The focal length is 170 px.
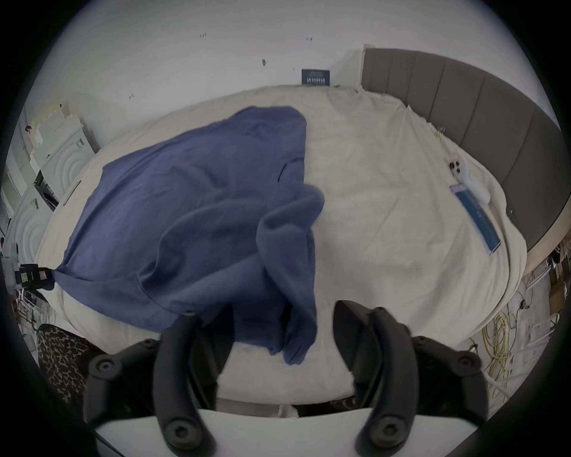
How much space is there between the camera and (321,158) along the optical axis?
261 mm

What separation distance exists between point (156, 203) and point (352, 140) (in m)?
0.38

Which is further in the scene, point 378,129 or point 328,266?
point 378,129

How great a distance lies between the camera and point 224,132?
324 millimetres

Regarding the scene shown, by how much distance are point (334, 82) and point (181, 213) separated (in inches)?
46.41

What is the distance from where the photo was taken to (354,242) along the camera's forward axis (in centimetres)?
17.6

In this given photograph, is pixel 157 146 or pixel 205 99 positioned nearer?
pixel 157 146

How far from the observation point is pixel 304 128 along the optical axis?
0.31m

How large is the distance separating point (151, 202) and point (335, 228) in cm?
29.8

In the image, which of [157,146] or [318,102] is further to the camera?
[318,102]

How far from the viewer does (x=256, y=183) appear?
0.764 ft

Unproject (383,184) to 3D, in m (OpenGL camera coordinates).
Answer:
(0.147, 0.068, -0.222)

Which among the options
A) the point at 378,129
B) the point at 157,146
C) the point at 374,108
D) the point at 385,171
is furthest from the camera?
the point at 374,108

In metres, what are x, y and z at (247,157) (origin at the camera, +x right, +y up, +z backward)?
(-0.066, 0.125, -0.273)

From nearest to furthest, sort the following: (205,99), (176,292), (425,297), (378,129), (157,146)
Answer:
(425,297) → (176,292) → (378,129) → (157,146) → (205,99)

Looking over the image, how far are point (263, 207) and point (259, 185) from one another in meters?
0.03

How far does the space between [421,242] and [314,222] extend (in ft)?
0.46

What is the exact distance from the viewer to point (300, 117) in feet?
1.09

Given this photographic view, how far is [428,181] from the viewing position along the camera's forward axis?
0.724ft

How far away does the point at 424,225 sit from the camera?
177 mm

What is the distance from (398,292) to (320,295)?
0.276 feet

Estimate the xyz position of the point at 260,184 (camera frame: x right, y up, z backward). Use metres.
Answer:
(-0.036, 0.064, -0.232)

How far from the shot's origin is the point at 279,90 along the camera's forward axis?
0.65 m
